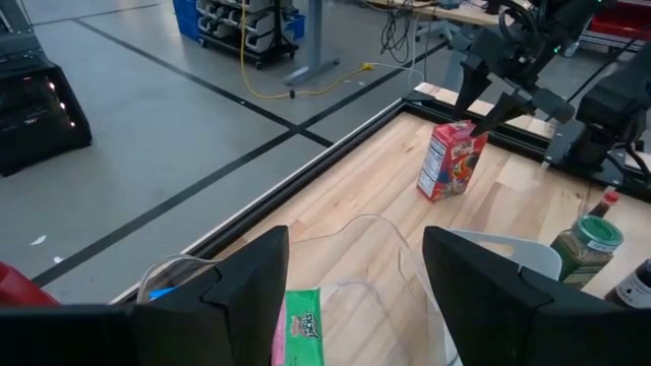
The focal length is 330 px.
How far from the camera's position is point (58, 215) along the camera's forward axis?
1.585 meters

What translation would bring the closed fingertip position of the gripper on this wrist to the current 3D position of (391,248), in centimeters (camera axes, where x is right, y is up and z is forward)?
(7.9, -7.0, 35.7)

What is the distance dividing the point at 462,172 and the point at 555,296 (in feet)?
1.623

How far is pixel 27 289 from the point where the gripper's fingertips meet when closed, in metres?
0.188

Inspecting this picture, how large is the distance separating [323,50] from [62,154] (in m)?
2.475

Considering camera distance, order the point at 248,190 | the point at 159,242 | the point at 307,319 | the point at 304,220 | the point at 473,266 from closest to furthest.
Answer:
the point at 473,266
the point at 307,319
the point at 304,220
the point at 159,242
the point at 248,190

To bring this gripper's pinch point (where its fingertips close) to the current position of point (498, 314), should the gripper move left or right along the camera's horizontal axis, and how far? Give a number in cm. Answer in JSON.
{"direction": "right", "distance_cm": 2.5}

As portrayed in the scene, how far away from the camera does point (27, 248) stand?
4.692 ft

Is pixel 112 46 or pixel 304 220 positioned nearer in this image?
pixel 304 220

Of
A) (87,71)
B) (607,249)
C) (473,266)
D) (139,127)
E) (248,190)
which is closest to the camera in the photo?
(473,266)

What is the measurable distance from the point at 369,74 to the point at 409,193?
8.880 ft

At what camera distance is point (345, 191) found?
0.554 metres

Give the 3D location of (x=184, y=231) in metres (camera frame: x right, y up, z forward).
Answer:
(-0.676, -0.214, 1.546)

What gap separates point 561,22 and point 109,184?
2.018 meters

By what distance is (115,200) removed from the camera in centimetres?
167.5

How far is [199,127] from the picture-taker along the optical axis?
2.231 metres

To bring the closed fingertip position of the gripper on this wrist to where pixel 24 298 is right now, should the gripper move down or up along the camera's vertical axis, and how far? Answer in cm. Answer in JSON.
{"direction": "down", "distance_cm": 4.0}

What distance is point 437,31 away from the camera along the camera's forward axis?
3815 mm

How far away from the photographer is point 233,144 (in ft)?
6.878

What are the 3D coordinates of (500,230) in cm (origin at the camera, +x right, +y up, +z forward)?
(26.5, -6.8, 50.2)

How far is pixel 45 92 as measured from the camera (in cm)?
175.5

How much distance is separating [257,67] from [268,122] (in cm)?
96.2

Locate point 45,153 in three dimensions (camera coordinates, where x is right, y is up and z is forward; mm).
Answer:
(-1616, 188, 1860)

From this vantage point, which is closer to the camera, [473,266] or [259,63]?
[473,266]

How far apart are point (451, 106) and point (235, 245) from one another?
58.3 cm

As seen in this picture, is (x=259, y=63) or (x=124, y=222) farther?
(x=259, y=63)

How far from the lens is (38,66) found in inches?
67.10
